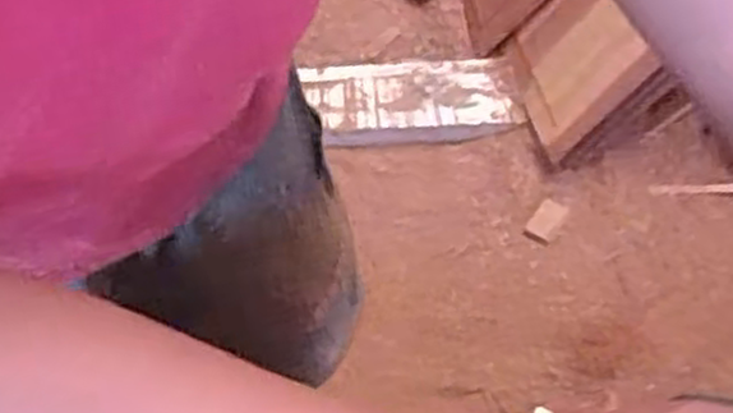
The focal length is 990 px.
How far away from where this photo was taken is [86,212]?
45.7cm

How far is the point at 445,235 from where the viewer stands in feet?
5.15

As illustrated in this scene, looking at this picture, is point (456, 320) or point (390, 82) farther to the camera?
point (390, 82)

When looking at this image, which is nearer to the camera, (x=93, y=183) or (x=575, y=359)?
(x=93, y=183)

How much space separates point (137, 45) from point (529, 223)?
4.169ft

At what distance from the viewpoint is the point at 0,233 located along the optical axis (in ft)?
1.38

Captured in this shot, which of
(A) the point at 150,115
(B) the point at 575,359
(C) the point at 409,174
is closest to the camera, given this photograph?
(A) the point at 150,115

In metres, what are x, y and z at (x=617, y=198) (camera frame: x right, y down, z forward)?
(0.397, -0.012, 1.599)

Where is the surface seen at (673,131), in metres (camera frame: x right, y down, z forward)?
(0.484, -0.119, 1.593)

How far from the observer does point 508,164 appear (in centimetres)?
161.5

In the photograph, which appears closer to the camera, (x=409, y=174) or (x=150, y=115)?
(x=150, y=115)

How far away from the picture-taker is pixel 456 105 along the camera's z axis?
1661mm

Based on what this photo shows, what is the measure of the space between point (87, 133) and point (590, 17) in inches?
51.30

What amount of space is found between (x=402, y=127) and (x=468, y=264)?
26.3cm

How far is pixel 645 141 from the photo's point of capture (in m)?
1.61

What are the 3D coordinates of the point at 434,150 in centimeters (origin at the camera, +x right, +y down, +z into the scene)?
(11.1, -9.2, 163.3)

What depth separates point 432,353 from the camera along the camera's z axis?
58.19 inches

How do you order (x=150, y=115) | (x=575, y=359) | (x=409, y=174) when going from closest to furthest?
(x=150, y=115), (x=575, y=359), (x=409, y=174)

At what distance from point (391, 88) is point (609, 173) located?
15.01 inches

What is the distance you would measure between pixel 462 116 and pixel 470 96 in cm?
4.4

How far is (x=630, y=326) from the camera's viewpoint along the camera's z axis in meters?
1.49

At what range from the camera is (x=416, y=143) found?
1.64 metres

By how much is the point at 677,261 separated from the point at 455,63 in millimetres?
490
